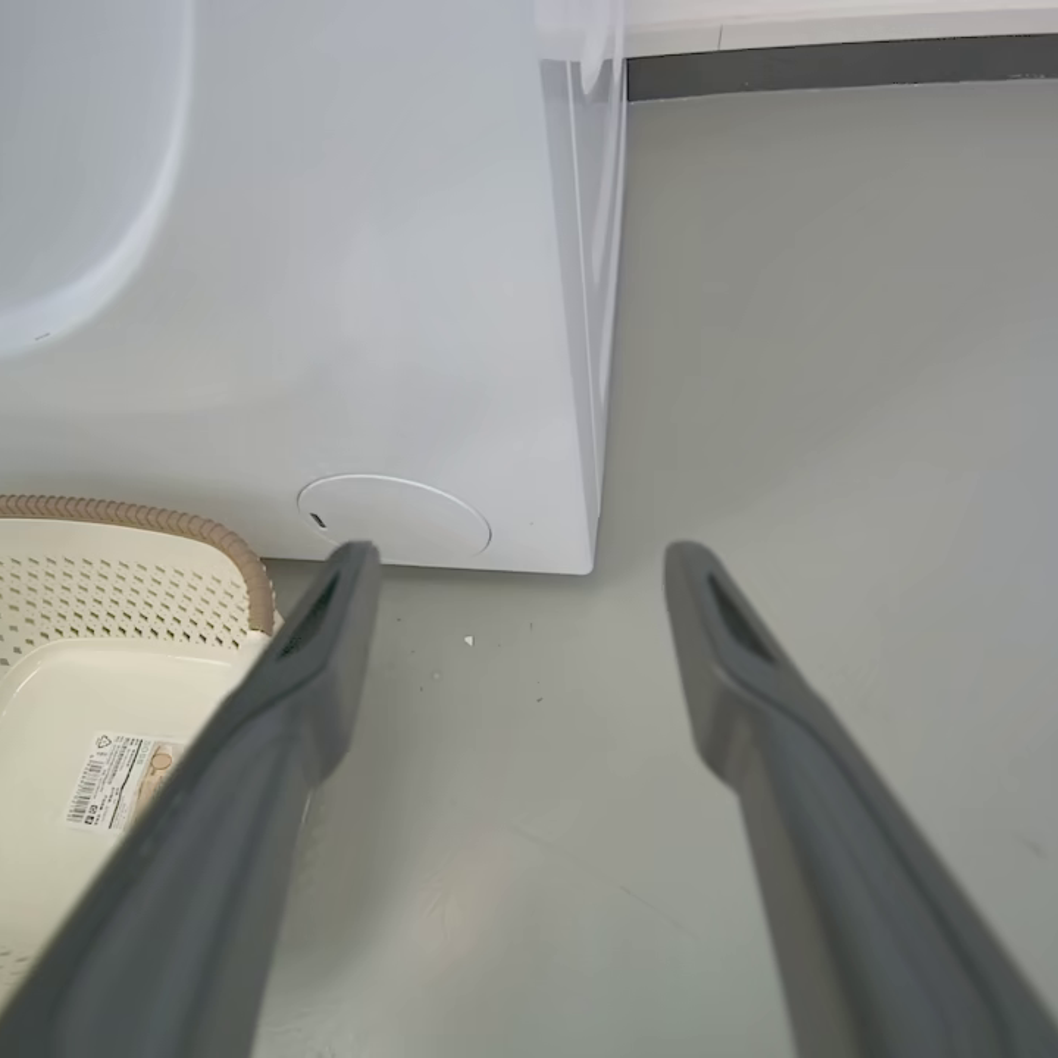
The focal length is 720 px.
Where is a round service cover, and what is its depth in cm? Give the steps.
Location: (394, 515)
Edges: (297, 501), (490, 539)
Size in pixels = sqrt((490 - 297)^2 + (539 - 501)^2) = 197 px
Physical size: about 11.3 cm
Distance = focal length * physical size / size in pixels = 720 * 11.3 / 197 = 41.3 cm
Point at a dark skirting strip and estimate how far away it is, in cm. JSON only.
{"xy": [970, 60], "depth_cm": 68.4}
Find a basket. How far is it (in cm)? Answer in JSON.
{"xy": [59, 507], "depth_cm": 38.8}
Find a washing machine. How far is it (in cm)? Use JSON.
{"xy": [397, 294], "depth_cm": 26.6}
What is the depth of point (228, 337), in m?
0.295
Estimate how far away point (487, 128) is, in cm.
20.6
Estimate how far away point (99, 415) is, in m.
0.359
